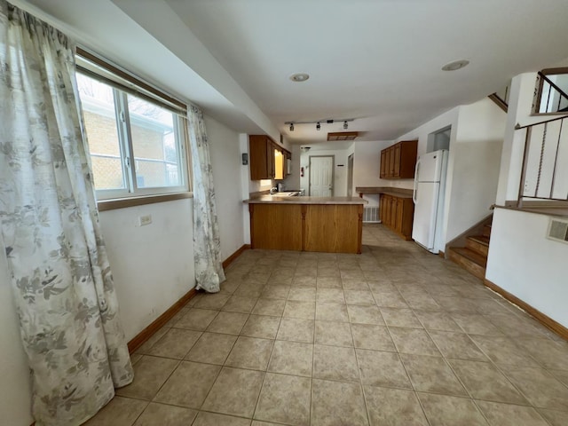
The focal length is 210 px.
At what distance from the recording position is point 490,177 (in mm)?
3174

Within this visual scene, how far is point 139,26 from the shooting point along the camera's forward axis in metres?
1.12

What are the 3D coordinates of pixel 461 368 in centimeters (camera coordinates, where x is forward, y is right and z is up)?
(143, 120, -105)

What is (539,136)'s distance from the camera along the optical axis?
2.18 m

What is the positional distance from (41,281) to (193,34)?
1.82 m

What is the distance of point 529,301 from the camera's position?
6.57ft

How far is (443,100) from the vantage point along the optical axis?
116 inches

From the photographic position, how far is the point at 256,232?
156 inches

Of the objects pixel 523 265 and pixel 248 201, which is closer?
pixel 523 265

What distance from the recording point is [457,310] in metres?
2.08

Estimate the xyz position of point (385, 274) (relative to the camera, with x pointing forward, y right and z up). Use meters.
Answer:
(2.85, 1.37, -0.83)

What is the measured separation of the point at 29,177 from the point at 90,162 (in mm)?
286

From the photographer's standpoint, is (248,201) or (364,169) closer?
(248,201)

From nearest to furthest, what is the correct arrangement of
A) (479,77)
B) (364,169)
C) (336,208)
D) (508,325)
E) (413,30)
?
(413,30), (508,325), (479,77), (336,208), (364,169)

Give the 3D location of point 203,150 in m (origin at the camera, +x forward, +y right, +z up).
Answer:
(2.32, -0.88, 0.68)

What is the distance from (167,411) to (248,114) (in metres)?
2.80

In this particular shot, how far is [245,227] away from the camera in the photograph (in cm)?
400

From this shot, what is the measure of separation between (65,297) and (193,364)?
908 millimetres

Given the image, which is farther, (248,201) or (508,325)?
(248,201)

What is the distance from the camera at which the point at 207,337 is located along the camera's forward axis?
1761 mm

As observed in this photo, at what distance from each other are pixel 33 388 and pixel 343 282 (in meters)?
2.55

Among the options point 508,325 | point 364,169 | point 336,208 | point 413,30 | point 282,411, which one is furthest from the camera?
point 364,169

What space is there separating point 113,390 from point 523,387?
2495mm
